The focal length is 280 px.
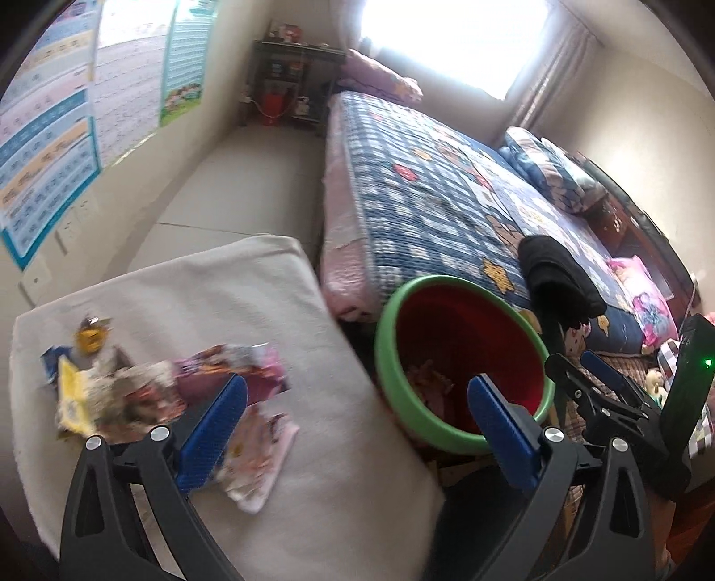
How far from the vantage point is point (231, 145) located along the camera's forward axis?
1441mm

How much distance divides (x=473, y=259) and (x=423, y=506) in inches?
17.08

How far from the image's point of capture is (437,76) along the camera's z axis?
171.4 centimetres

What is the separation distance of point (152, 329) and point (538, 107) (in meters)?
3.09

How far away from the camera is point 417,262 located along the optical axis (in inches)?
16.71

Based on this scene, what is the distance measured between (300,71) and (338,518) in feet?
8.12

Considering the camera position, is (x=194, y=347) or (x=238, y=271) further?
(x=238, y=271)

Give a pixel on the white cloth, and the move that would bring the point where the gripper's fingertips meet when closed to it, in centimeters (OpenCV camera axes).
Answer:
(312, 447), offset (-4.9, 12.4, 13.6)

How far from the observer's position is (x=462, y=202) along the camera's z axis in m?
0.72

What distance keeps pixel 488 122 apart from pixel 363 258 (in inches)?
103.85

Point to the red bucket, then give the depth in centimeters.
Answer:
(447, 439), 23.6 centimeters

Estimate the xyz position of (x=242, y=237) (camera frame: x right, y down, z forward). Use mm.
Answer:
(-463, -256, 1020)

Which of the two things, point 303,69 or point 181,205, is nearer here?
point 181,205

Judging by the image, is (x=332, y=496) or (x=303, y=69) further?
(x=303, y=69)

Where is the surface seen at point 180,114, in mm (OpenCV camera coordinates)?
(-784, -825, 812)

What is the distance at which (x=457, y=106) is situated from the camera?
1929 mm

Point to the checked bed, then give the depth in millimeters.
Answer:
(425,196), 614 millimeters

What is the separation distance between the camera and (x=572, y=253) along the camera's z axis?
3.051ft

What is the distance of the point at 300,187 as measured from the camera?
1.34 meters

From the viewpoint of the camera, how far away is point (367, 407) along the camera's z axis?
315 mm
